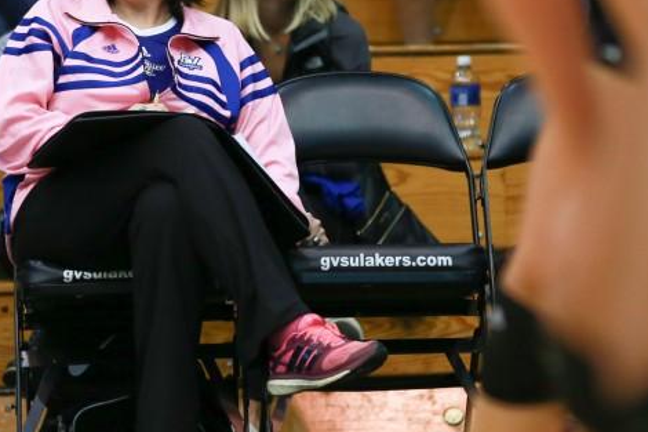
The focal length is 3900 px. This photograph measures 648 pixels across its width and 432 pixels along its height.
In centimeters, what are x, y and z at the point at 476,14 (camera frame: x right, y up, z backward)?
(56, 73, -1423)

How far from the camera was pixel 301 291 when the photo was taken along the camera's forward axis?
9791mm

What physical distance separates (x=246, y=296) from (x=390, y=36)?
507 cm

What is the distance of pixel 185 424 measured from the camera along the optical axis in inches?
359

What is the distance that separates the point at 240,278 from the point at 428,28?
451 centimetres

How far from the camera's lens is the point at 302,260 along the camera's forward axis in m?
9.72

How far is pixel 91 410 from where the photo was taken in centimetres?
998

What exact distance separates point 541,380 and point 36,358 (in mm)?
5652

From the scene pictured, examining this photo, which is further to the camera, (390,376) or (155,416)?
(390,376)

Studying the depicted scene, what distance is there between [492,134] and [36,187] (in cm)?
142

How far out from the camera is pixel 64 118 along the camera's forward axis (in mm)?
9724

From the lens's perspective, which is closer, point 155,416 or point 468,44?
point 155,416

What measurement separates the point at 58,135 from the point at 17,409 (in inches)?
26.2

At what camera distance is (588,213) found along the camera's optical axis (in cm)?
303

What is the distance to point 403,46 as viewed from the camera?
44.4 ft

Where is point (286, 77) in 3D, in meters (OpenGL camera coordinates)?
(-0.11, 0.41, -11.63)

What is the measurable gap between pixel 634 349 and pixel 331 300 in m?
7.34

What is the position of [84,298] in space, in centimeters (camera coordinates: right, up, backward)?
(-59, -21, -967)

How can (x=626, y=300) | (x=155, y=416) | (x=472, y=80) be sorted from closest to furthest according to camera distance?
1. (x=626, y=300)
2. (x=155, y=416)
3. (x=472, y=80)

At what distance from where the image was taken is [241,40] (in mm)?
10294

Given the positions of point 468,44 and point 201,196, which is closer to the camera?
point 201,196

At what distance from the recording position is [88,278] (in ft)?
31.3

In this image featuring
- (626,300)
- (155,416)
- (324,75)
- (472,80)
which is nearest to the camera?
(626,300)
